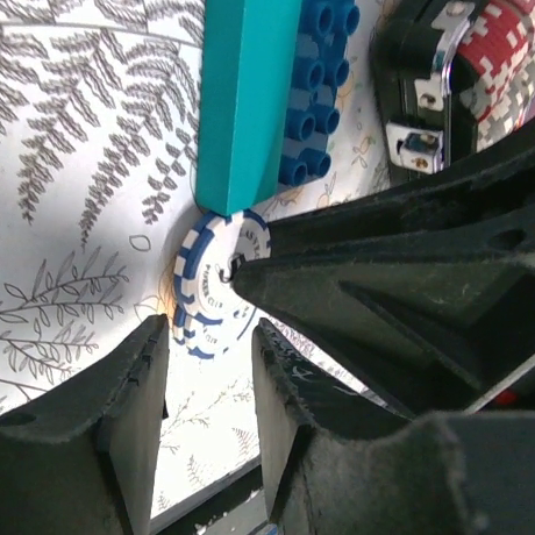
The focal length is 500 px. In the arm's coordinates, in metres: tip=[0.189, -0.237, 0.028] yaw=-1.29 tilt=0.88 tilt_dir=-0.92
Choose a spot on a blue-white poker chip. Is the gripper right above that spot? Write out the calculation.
Blue-white poker chip: pixel (223, 239)
Going straight down, the gripper lands at: (159, 295)
Gap right in the picture ≈ 0.020 m
Gap up in the picture ≈ 0.016 m
Picture right, in the arm's axes = (cos(yaw), sin(yaw)) = (cos(-1.29), sin(-1.29)) = (0.277, -0.961)
Picture up, in the arm's axes = (-sin(yaw), cos(yaw)) = (0.961, 0.277)
Move = gap right × picture right + gap up × picture up = 0.020 × (0.277, -0.961) + 0.016 × (0.961, 0.277) = (0.021, -0.015) m
Goal = tip + move = (0.189, -0.237) + (0.021, -0.015) = (0.210, -0.252) m
Length of the move = √(0.021² + (-0.015)²) = 0.026 m
Lined up (within 0.02 m)? 0.026 ≥ 0.02, so no
